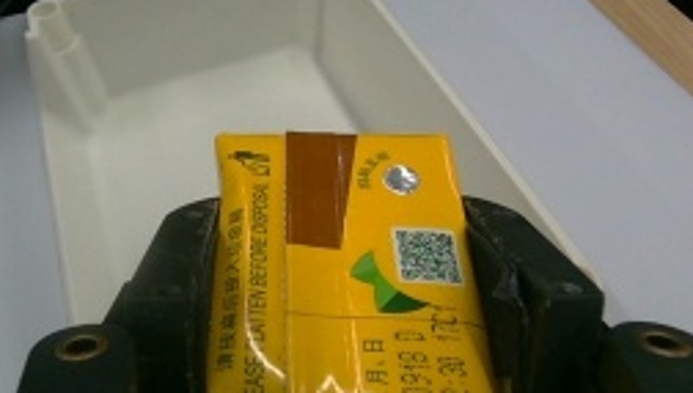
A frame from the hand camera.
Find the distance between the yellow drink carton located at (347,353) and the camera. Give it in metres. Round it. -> approximately 0.08 m
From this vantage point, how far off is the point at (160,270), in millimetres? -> approximately 78 mm
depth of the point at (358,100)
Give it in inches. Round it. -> approximately 15 in
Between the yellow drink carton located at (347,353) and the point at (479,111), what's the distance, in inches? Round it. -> approximately 13 in
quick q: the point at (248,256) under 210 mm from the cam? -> yes
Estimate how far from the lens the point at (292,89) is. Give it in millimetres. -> approximately 416 mm
